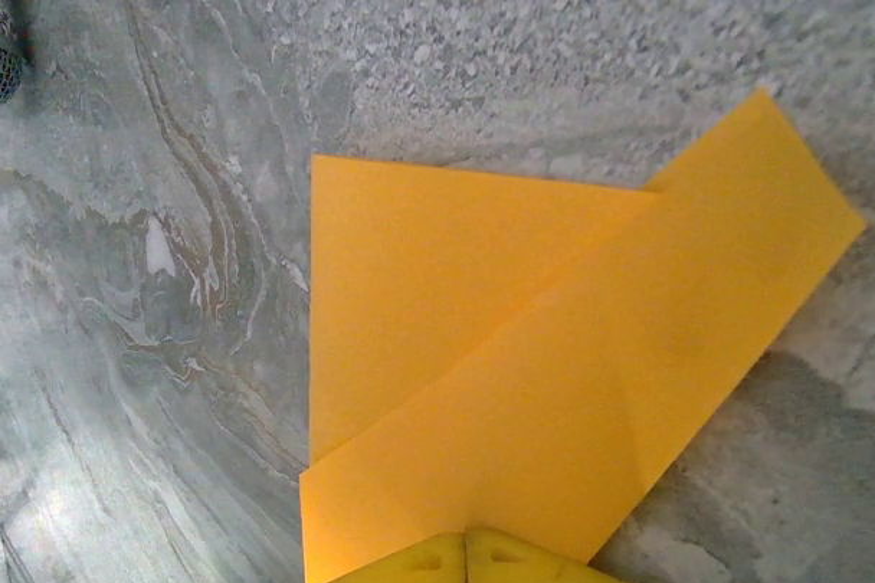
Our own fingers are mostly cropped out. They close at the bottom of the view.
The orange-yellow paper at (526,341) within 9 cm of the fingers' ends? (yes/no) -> yes
